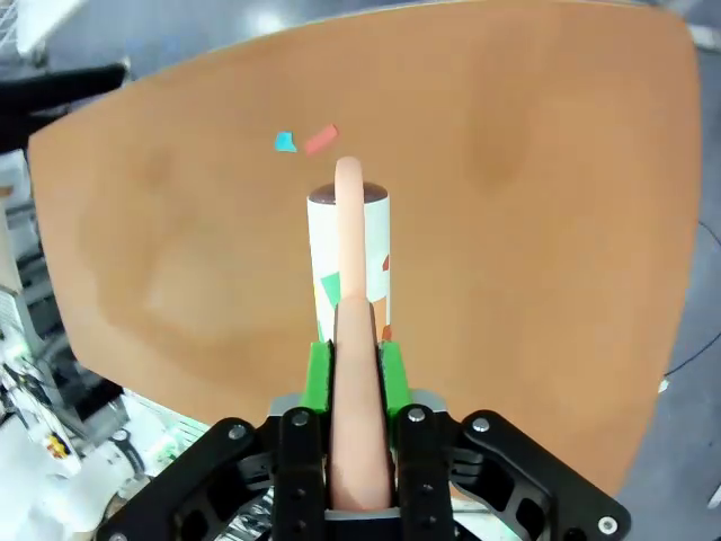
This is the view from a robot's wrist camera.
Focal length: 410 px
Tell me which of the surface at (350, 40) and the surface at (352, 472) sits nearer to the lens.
The surface at (352, 472)
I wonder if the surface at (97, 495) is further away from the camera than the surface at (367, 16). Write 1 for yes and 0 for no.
1
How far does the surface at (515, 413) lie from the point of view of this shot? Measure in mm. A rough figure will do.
425 mm
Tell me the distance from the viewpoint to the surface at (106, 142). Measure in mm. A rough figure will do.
577 mm
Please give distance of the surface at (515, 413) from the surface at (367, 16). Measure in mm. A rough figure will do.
456 mm
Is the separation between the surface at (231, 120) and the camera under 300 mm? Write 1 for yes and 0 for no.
0
